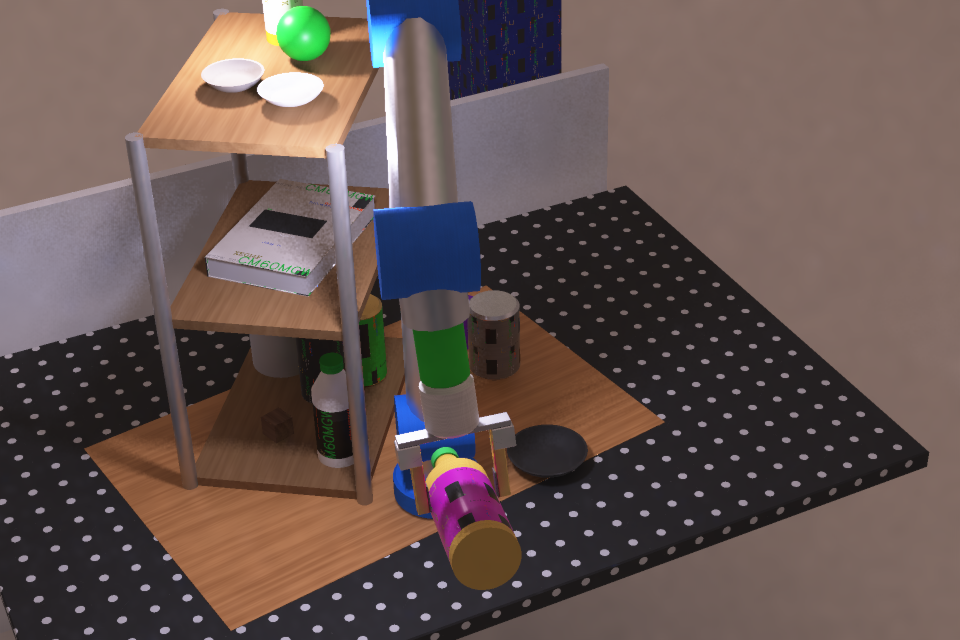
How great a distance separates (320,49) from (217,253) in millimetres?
293

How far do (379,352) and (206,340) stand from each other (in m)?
0.308

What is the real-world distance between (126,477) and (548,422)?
573 millimetres

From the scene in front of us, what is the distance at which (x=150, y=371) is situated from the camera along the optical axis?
2410 millimetres

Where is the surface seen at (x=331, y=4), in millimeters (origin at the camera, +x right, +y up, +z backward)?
(-441, 936, -4937)

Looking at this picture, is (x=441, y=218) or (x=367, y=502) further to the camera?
(x=367, y=502)

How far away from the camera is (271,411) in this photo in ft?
7.383

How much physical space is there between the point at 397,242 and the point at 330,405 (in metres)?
0.630

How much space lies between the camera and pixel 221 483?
2.186 metres

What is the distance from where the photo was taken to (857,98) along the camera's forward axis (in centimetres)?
435.3

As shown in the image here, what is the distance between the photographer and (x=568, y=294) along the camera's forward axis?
2.547 meters

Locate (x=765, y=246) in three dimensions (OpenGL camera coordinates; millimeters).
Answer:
(647, 167, -3769)

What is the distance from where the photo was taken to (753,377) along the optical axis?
92.90 inches

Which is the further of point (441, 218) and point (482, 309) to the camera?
point (482, 309)

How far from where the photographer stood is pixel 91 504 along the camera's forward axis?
2170 millimetres

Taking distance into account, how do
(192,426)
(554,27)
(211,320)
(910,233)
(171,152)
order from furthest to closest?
(171,152) > (910,233) > (554,27) > (192,426) > (211,320)

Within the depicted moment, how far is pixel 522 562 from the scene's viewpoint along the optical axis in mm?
2058
